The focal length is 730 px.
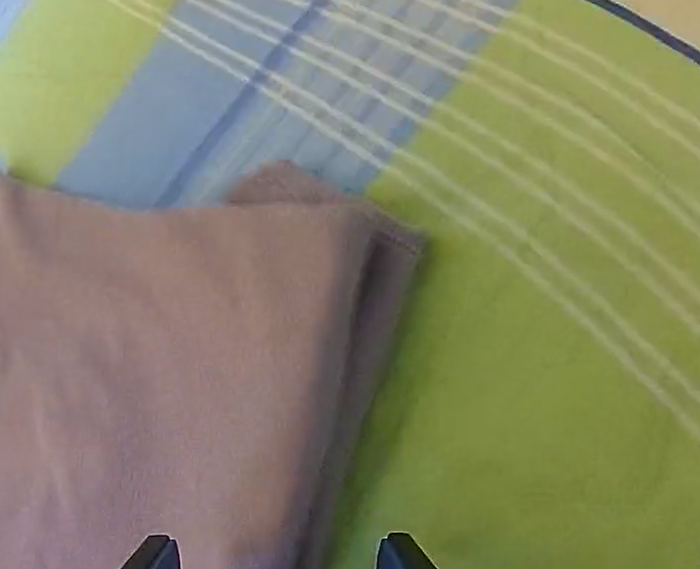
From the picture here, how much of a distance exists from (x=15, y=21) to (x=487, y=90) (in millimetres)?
324

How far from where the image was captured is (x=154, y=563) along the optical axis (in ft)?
0.358

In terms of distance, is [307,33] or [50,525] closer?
[50,525]

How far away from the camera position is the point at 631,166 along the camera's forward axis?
174mm

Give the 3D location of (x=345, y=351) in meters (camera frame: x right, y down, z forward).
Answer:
(-0.001, 0.017, 0.189)

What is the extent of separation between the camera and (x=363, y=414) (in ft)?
0.623

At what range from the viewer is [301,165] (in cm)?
23.2

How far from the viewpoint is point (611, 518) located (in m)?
0.155

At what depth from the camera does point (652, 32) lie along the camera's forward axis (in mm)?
180

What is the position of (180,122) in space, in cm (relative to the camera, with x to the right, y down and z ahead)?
(-6.3, -6.3, 27.3)

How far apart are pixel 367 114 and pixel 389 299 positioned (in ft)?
0.209

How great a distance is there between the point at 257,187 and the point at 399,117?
0.164 feet

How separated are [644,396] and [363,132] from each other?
0.114 m

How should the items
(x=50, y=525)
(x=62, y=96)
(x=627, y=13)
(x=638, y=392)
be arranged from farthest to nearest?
(x=62, y=96)
(x=50, y=525)
(x=627, y=13)
(x=638, y=392)

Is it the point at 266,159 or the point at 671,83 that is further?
the point at 266,159

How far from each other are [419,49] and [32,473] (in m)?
0.190

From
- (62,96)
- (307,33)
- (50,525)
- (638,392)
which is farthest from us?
(62,96)

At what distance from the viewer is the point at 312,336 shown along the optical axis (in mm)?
190

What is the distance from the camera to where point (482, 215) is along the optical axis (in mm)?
192

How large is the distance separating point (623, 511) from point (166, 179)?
194 millimetres

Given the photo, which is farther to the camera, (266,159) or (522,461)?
(266,159)

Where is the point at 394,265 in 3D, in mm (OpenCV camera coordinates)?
(12, -5, 195)

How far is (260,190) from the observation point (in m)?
0.229
